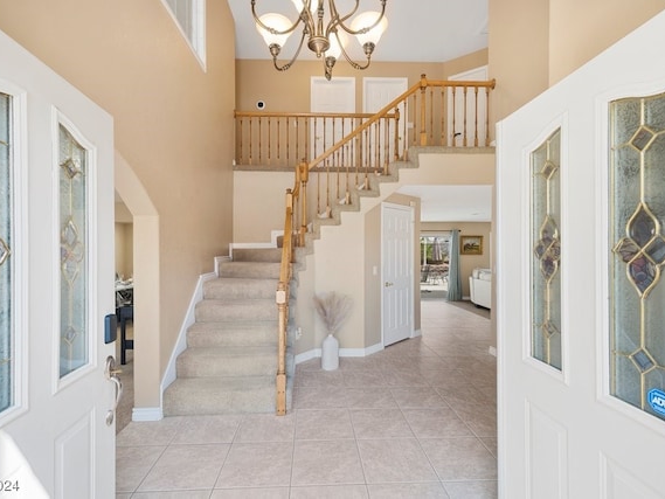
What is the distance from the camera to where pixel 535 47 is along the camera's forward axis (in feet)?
12.0

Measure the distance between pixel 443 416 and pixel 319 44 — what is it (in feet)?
9.95

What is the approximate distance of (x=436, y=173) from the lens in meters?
4.34

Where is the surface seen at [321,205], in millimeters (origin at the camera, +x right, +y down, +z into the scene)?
(-176, -716, 5384)

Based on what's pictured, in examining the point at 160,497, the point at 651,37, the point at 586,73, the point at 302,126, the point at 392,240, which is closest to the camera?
the point at 651,37

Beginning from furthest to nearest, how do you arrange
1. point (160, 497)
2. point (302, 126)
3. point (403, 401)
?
point (302, 126), point (403, 401), point (160, 497)

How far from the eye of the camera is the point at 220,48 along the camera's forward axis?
172 inches

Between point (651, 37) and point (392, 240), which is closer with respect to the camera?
point (651, 37)

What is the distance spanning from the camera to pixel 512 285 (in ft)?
5.08

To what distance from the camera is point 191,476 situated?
213cm

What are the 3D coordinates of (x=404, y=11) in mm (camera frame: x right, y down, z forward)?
(1118, -3698, 5203)

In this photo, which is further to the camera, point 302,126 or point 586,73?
point 302,126

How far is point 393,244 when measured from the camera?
5.19m

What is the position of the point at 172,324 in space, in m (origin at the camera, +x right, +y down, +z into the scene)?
(-1.45, 0.68, 2.99)

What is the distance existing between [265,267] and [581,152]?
11.4ft

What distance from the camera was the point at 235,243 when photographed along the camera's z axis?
5.24 m

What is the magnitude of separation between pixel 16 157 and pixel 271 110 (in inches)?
234

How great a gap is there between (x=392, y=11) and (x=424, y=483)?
6019 millimetres

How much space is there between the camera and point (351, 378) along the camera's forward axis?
3796mm

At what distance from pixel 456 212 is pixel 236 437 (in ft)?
22.4

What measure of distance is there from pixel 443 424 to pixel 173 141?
3366 millimetres

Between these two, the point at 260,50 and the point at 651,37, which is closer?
the point at 651,37

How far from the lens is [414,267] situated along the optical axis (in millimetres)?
5627
